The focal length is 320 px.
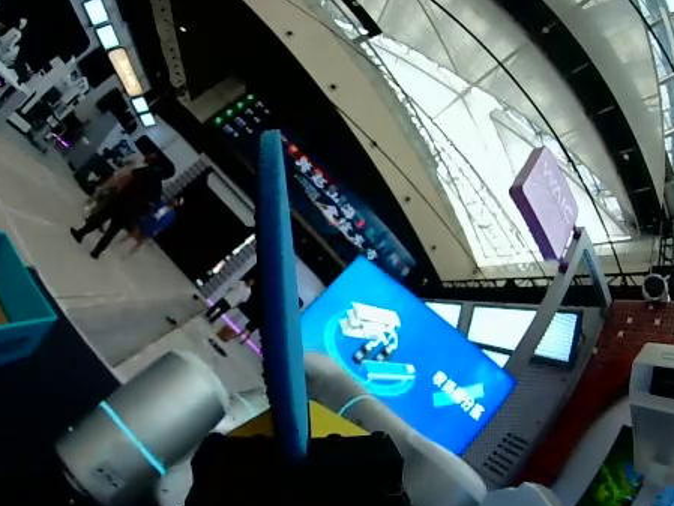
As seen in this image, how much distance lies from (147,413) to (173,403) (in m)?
0.028

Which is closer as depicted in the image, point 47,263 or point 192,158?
point 47,263

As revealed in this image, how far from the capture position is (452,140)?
19.867ft

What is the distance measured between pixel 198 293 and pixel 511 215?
23.273 ft

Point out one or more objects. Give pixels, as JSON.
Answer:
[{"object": "insole", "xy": [281, 289]}]

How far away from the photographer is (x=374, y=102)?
701.5 centimetres

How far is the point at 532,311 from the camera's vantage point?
2.811m

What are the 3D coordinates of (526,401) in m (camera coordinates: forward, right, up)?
(2.233, 1.726, -1.250)

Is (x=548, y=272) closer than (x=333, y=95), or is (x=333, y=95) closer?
(x=548, y=272)

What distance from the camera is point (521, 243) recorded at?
15.602 ft

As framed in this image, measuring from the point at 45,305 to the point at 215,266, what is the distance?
24.044ft

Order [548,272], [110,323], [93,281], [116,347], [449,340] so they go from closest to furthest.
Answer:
[449,340] < [116,347] < [110,323] < [93,281] < [548,272]

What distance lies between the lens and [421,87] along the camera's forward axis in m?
5.880

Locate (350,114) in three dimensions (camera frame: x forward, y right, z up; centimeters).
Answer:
(709.9, 38.3, 330.1)

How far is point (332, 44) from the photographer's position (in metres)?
6.170

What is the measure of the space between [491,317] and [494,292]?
218.4cm

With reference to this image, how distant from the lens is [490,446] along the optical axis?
2.159m

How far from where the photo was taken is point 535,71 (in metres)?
3.966
